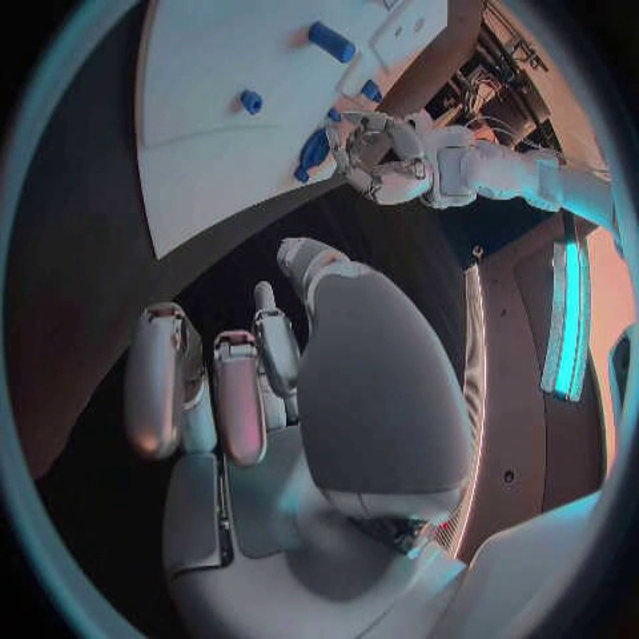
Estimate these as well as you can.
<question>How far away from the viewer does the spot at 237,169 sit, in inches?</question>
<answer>About 6.5 inches.</answer>
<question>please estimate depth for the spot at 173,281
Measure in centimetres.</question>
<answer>About 22.0 centimetres.</answer>
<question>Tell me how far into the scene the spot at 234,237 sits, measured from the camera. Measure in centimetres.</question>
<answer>About 29.0 centimetres.</answer>
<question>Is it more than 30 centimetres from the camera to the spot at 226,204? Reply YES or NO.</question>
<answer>NO.</answer>
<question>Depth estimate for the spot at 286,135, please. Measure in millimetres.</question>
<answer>About 174 millimetres.</answer>
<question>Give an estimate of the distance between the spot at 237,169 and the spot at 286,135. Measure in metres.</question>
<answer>About 0.070 metres.</answer>
